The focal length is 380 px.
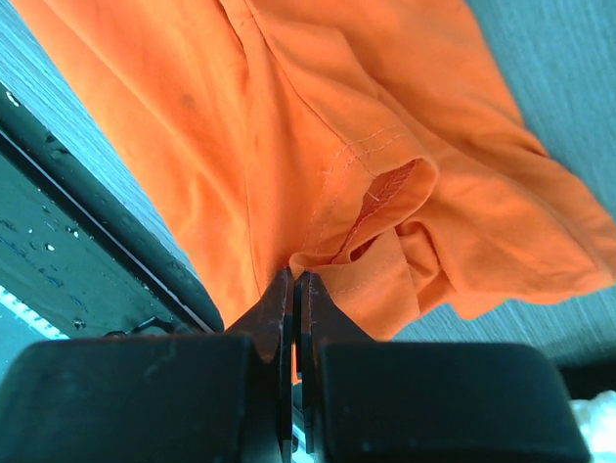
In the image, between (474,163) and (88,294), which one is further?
(88,294)

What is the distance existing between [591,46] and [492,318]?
6.89 inches

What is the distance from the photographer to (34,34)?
199 millimetres

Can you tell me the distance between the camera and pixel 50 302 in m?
0.312

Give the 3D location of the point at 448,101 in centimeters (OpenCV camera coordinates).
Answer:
(7.1, -6.5, 19.2)

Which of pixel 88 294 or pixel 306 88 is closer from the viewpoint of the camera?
pixel 306 88

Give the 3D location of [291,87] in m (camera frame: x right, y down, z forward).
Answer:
(-0.007, -0.066, 0.177)

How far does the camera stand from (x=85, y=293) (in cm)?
30.3

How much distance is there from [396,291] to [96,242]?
21.8cm

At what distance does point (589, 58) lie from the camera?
7.08 inches

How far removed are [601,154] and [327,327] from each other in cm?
20.1

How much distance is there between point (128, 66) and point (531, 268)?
0.787ft

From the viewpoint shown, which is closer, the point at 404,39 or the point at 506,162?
the point at 404,39

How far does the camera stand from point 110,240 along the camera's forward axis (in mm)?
288

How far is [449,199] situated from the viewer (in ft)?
0.668

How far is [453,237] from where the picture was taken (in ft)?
0.688

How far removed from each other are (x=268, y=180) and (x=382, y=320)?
9.3 cm

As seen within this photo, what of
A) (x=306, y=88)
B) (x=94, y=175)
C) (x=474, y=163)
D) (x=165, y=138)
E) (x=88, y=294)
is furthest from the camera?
(x=88, y=294)

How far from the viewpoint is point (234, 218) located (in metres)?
0.238

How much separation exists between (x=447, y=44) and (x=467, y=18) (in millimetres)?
13

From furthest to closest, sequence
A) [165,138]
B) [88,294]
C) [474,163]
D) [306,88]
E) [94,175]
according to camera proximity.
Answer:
[88,294] > [94,175] > [165,138] > [474,163] > [306,88]

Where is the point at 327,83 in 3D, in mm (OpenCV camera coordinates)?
(9, -66, 171)

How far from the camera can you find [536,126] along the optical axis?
0.199 metres
